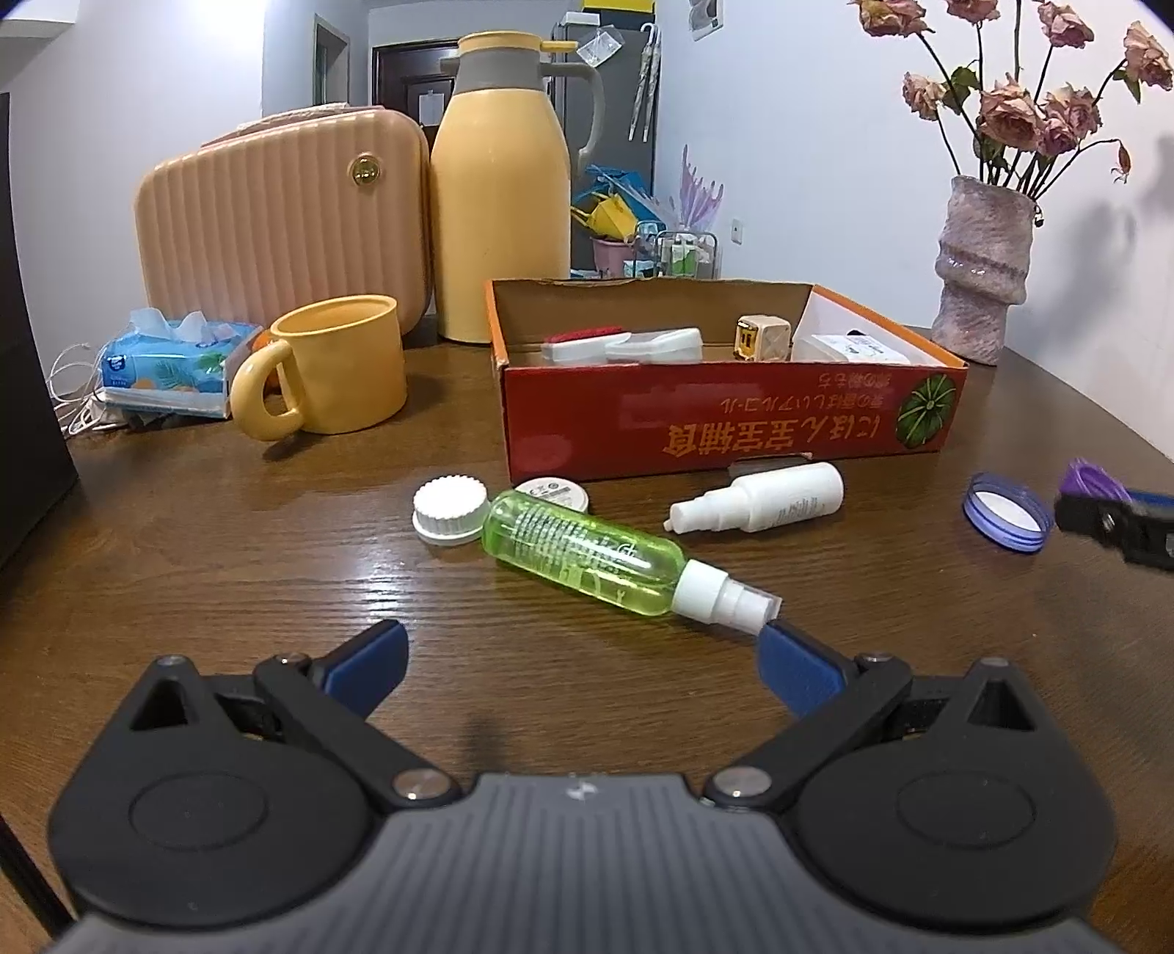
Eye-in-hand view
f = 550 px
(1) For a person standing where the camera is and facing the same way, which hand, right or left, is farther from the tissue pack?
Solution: right
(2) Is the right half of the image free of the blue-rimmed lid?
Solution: no
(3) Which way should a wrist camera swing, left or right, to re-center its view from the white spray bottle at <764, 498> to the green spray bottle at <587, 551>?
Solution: left
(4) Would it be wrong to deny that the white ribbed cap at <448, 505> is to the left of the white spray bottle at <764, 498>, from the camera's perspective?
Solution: yes
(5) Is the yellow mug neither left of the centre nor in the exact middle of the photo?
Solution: no
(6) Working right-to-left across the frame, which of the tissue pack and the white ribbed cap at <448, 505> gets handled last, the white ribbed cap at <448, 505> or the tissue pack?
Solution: the tissue pack
